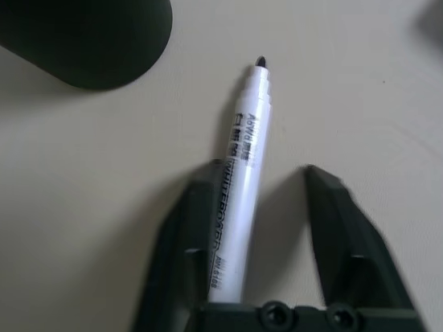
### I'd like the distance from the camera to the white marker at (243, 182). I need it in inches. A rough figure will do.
5 in

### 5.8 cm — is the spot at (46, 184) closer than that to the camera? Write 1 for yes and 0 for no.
0

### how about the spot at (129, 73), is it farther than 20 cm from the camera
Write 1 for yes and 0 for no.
0

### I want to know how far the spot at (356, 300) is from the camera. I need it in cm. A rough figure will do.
8 cm

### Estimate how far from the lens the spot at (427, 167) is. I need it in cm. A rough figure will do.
12 cm

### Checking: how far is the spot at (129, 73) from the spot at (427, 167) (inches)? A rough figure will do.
5 in

